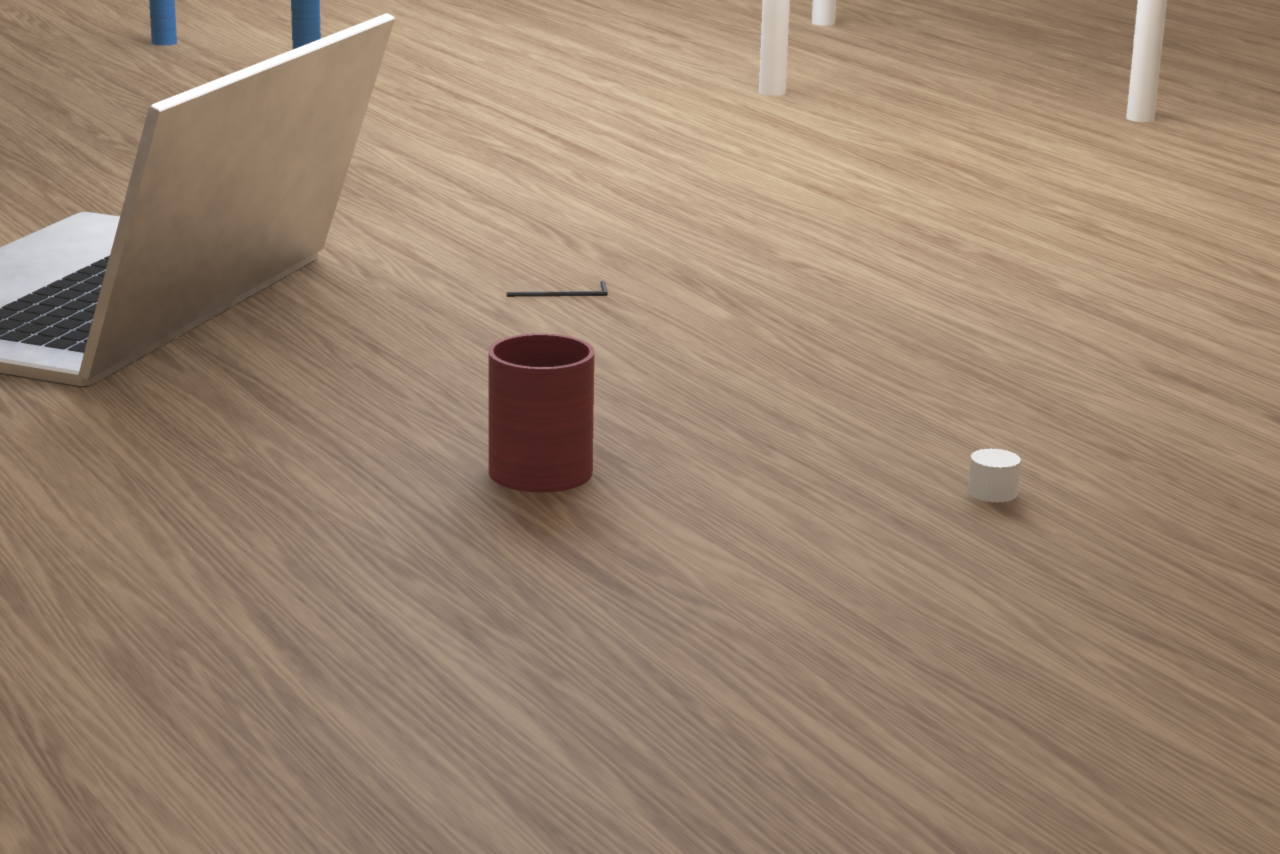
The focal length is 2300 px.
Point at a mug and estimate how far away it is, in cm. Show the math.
Pixel: (540, 412)
Opposite edges: (541, 333), (541, 492)
Span in pixels = 492 - 333 = 159 px
Physical span ≈ 10.3 cm
Depth = focal length * physical span / span in pixels = 2300 * 10.3 / 159 = 149.0 cm
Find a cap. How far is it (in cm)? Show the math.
Pixel: (994, 475)
Opposite edges: (992, 501), (996, 449)
Span in pixels = sqrt((996 - 992)^2 + (501 - 449)^2) = 52 px
Physical span ≈ 3.4 cm
Depth = focal length * physical span / span in pixels = 2300 * 3.4 / 52 = 150.4 cm
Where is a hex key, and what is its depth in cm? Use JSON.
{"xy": [561, 293], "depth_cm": 176.4}
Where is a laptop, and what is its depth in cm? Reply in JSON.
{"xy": [194, 214], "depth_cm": 158.2}
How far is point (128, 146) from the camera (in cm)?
215.5
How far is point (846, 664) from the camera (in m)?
1.202
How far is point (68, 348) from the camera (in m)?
1.592
